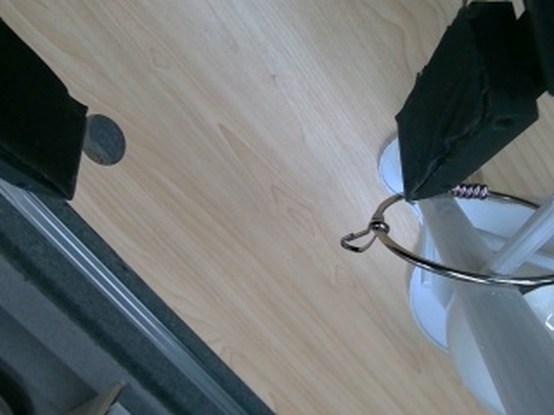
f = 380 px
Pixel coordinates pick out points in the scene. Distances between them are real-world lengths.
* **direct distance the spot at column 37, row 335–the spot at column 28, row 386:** 0.30 meters
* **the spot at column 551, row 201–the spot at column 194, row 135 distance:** 0.29 meters
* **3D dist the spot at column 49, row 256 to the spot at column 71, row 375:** 0.53 meters
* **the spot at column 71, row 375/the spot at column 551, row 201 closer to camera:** the spot at column 551, row 201
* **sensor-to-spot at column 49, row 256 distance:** 1.23 meters
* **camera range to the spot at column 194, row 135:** 0.34 meters
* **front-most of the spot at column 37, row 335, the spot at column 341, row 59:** the spot at column 341, row 59
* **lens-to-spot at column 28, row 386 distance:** 1.51 meters
